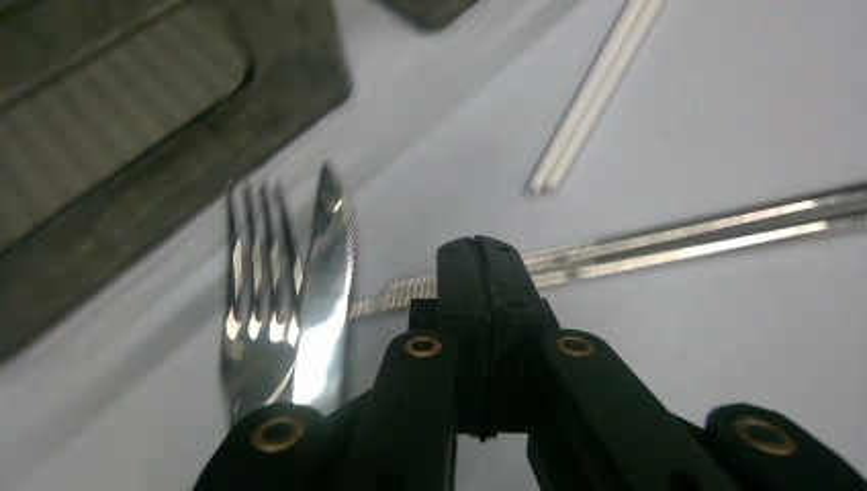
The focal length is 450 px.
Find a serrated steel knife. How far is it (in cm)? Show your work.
Pixel: (326, 277)
Endpoints: (304, 285), (351, 292)
Span in pixels = sqrt((351 - 304)**2 + (292 - 285)**2) = 48 px
Physical span ~ 1.4 cm
Distance from the camera = focal length * physical span / span in pixels = 450 * 1.4 / 48 = 13.1 cm
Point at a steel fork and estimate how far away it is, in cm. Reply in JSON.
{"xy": [256, 297], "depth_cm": 13.4}
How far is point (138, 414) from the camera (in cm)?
12.4
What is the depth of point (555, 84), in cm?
16.3
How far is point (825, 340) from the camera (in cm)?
12.4
